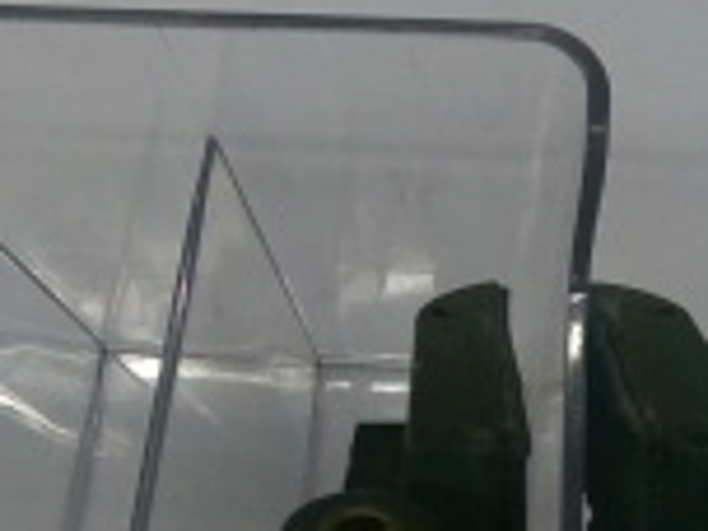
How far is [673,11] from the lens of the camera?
22.0cm

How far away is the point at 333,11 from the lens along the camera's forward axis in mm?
228

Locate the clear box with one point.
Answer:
(48,221)

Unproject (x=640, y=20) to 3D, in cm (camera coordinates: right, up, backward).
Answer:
(6.3, 5.4, -22.0)

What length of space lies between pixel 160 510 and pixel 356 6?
0.12 m

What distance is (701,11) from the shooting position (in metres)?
0.22

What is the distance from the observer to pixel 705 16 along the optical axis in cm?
21.9

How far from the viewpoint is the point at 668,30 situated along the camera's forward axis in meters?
0.22

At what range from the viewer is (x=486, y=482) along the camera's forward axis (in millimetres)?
76

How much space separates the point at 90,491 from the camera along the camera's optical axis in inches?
7.42

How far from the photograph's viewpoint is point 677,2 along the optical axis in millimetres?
221

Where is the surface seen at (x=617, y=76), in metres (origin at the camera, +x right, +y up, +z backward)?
(0.057, 0.040, -0.214)
